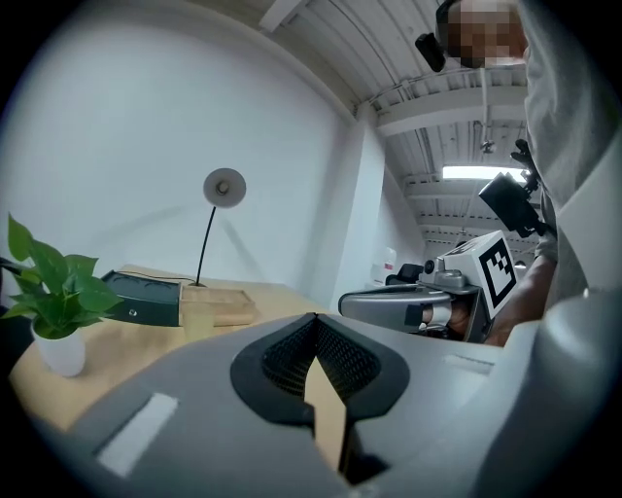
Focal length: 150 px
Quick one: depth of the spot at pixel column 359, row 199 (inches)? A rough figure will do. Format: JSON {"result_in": 48}
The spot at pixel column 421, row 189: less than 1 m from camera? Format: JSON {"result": false}
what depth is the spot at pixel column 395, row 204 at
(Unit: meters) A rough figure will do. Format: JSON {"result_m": 2.45}
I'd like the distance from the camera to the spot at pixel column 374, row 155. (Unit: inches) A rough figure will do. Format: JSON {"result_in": 53}
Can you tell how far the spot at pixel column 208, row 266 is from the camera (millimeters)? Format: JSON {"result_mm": 722}
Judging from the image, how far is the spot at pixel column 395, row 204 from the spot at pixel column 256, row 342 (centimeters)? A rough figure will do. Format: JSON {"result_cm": 296}
